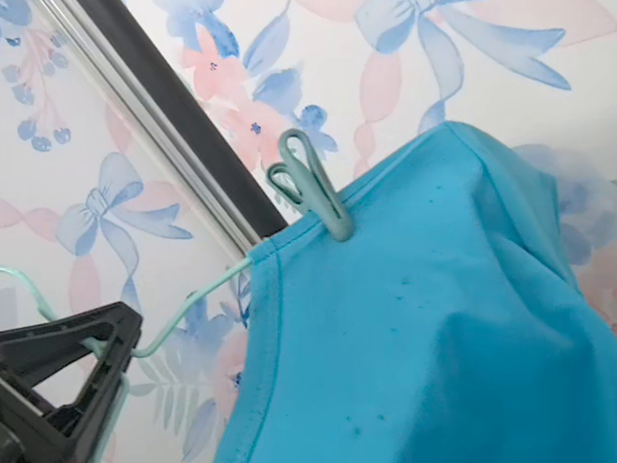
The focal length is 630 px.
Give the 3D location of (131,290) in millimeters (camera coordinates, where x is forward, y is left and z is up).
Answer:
(787, 232, -73)

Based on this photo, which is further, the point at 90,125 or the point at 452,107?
the point at 90,125

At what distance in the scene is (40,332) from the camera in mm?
250

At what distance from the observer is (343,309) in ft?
0.951

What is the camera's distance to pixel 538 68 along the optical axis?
0.541 metres

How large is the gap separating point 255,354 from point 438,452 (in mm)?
87

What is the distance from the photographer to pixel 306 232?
31.0 centimetres

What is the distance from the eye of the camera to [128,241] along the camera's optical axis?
796 mm

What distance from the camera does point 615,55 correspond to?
50.4 cm

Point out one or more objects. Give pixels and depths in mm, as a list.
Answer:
- teal clothespin (309, 183): 311 mm

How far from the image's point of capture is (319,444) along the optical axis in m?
0.252

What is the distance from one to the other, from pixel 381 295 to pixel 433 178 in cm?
7.3

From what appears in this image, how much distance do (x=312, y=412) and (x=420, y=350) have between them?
5.3 centimetres

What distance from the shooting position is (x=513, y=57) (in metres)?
0.545

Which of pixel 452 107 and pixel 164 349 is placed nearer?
pixel 452 107

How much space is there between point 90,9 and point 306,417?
10.76 inches

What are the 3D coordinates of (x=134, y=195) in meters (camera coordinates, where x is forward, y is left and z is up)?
(0.812, 0.234, 0.042)

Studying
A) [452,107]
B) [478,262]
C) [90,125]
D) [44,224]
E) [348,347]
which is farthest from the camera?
[90,125]
